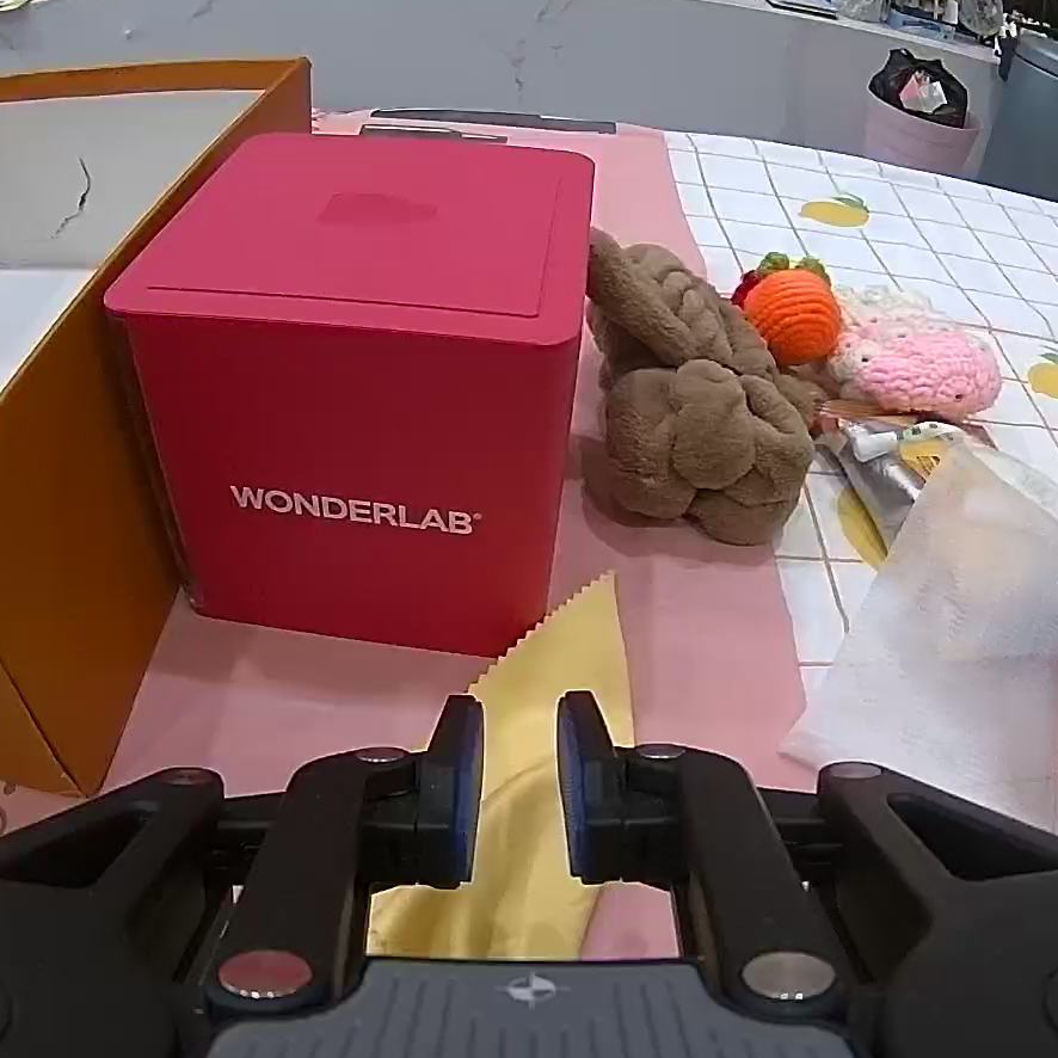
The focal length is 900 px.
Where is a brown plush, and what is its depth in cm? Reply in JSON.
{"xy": [694, 411], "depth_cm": 27.5}
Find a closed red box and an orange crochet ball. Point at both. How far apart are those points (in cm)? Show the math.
Closed red box: at (360, 420), depth ≈ 20.7 cm
Orange crochet ball: at (792, 307), depth ≈ 33.8 cm
Gap across the image ≈ 15.5 cm
Depth gap = 33.8 - 20.7 = 13.1 cm
Straight-line distance = √(gap across the image² + depth gap²) = √(15.5² + 13.1²) = 20.3 cm
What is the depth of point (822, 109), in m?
1.624
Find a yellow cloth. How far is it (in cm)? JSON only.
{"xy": [567, 662], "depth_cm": 24.9}
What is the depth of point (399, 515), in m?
0.228
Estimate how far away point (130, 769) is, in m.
0.228
